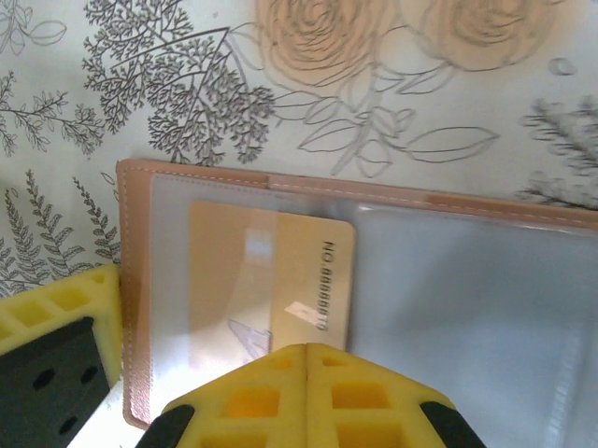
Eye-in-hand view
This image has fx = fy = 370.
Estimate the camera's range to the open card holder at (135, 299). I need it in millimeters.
138mm.
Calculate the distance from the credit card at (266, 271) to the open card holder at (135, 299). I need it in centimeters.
6.0cm.
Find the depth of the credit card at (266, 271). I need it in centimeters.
11.3cm.
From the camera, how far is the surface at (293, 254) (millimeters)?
109mm.
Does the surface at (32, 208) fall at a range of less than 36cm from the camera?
Yes.
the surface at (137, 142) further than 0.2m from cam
No.
